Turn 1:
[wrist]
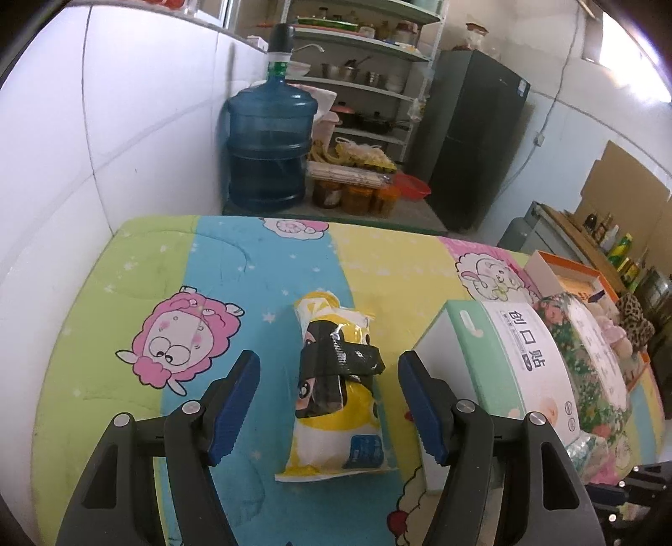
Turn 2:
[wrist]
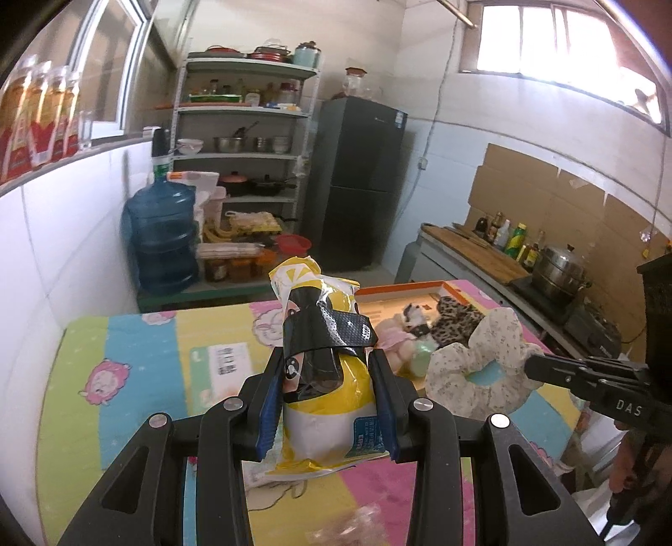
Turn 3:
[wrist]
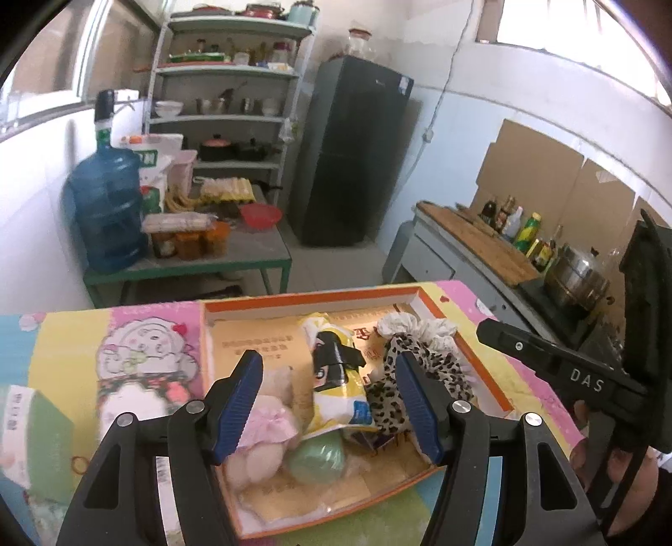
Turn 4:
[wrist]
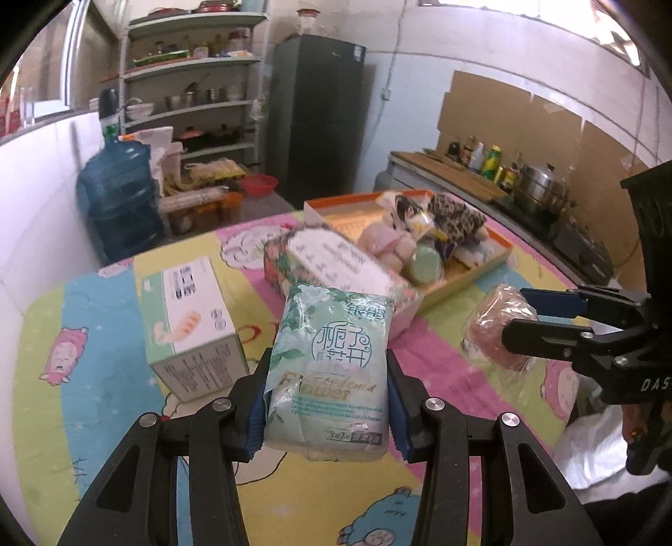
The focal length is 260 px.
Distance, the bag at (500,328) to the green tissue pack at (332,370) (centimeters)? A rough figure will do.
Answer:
9
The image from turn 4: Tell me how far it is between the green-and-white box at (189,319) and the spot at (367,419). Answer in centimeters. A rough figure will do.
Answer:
13
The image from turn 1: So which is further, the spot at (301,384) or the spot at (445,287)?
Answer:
spot at (445,287)
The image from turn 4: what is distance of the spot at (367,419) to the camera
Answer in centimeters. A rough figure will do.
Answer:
9
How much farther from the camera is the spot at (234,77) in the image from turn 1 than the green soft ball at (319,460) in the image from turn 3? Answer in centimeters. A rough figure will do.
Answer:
41
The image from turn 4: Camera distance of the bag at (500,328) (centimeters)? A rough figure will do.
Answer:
12
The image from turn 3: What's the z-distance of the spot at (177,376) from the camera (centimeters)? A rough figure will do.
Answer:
17
